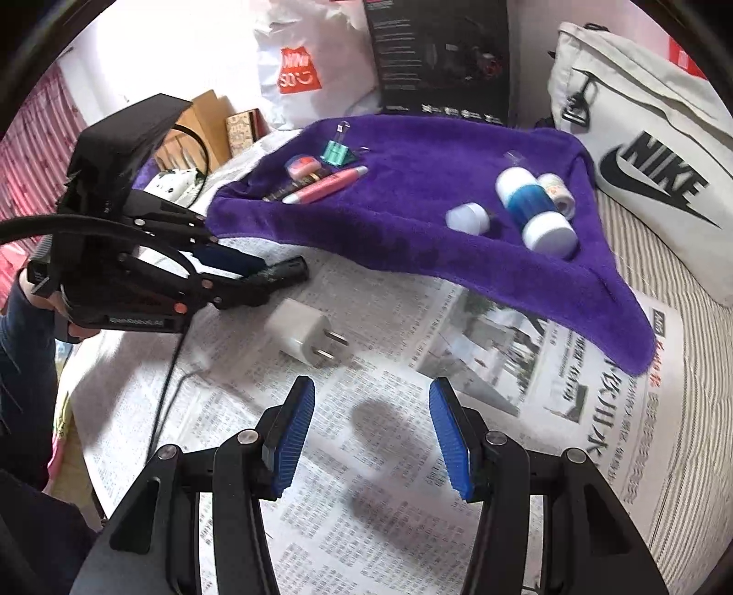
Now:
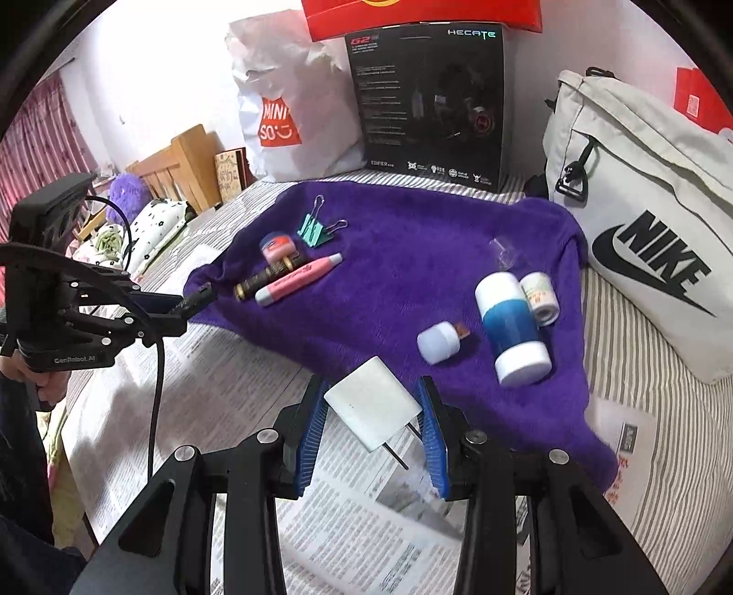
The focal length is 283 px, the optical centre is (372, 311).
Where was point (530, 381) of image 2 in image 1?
[559, 255]
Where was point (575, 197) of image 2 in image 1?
[579, 123]
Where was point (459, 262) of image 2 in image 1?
[478, 173]
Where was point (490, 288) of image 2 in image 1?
[510, 180]
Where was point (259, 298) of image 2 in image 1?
[287, 202]
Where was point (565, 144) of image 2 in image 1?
[566, 80]
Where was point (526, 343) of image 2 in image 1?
[549, 212]
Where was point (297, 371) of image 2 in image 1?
[327, 258]
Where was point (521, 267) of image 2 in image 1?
hidden
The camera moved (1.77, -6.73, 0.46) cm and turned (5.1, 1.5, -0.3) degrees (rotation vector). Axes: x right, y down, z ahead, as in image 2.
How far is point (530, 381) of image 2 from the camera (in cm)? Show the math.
In image 1: (559, 255)
Lens distortion: too large to triangulate
Depth ≈ 15.6 cm
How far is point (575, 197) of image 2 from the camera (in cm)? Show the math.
In image 1: (579, 123)
Lens distortion: too large to triangulate
Depth ≈ 19.7 cm
